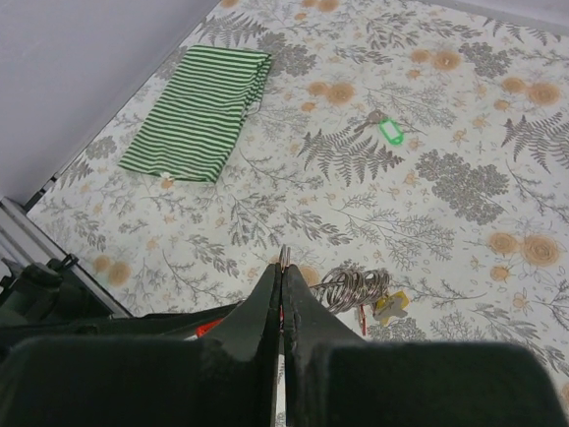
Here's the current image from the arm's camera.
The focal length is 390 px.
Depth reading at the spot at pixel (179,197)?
It's roughly 62.2 centimetres from the lens.
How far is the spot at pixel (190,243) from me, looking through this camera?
57.9 centimetres.
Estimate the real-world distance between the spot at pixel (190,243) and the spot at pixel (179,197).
I get 8.8 centimetres.
